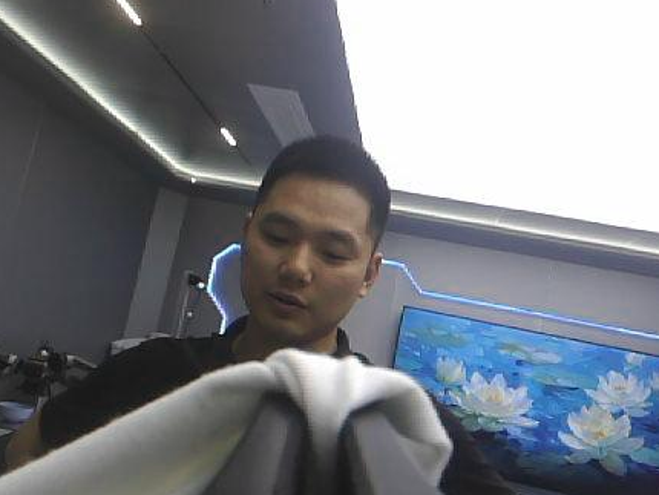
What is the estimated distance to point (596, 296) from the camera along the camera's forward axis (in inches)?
196.59

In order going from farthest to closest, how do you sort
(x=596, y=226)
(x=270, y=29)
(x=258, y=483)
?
(x=596, y=226), (x=270, y=29), (x=258, y=483)

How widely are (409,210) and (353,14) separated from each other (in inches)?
85.66

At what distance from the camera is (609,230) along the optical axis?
4.571 m

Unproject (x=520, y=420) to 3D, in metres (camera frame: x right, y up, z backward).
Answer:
(1.215, -1.105, -4.888)

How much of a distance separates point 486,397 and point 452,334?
0.458 metres

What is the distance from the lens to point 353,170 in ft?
3.142

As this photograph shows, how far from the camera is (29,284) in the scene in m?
4.565

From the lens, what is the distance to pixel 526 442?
4831 millimetres

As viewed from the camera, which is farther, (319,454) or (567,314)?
(567,314)

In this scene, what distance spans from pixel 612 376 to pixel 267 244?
4395mm

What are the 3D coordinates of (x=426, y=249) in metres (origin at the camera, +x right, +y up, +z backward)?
(0.678, -0.011, -5.295)

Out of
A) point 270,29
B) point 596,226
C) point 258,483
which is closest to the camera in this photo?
point 258,483

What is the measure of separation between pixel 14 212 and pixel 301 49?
7.121 feet

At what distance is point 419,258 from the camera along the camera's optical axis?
528.8 cm

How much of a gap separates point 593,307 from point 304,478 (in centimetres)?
517.9

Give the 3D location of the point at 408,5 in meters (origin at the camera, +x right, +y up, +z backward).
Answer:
(0.268, 0.826, -2.593)

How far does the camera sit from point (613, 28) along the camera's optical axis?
2503mm

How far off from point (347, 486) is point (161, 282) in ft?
20.174

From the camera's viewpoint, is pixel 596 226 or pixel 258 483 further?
pixel 596 226

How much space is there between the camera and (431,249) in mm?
5291

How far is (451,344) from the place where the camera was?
509.6cm
